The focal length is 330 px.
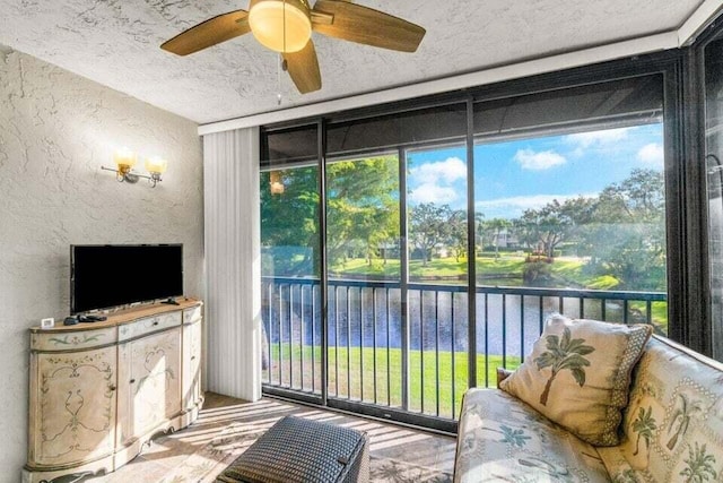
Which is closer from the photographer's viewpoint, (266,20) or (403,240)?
(266,20)

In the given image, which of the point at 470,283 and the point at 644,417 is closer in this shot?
the point at 644,417

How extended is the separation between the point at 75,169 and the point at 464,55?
8.81 feet

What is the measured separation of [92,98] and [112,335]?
1653 millimetres

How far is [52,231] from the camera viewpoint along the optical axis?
209 cm

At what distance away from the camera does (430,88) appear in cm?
233

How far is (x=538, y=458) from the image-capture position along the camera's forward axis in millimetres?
1201

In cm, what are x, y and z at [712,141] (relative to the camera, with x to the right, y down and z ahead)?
(186, -53, 173)

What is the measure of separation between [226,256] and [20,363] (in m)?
1.45

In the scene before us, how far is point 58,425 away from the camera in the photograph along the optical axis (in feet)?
6.12

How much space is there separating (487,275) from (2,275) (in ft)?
9.97

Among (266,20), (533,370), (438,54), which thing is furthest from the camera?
(438,54)

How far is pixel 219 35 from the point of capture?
1338mm

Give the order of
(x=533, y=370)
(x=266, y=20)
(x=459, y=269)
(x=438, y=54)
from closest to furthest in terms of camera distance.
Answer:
(x=266, y=20) → (x=533, y=370) → (x=438, y=54) → (x=459, y=269)

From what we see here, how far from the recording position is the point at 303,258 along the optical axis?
2.91 metres

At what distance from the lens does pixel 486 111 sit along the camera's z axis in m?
2.35

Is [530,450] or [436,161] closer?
[530,450]

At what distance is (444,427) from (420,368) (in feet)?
1.46

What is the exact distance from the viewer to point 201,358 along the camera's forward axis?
2932mm

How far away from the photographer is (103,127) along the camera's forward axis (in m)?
2.37

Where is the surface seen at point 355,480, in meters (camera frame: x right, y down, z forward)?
(-0.03, 1.05, 1.43)

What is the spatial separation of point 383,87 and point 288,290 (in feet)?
6.27

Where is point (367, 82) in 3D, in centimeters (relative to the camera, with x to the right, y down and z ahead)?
(4, -115, 236)
